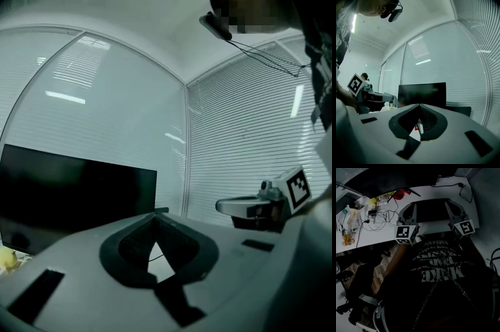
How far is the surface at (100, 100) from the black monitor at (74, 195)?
Looks like 50.9 centimeters.
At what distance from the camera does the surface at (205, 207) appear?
71.0 centimeters from the camera.
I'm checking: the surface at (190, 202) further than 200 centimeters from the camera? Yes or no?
no
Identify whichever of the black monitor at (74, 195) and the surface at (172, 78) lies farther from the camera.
I think the surface at (172, 78).
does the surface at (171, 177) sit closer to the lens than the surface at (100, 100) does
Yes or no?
no
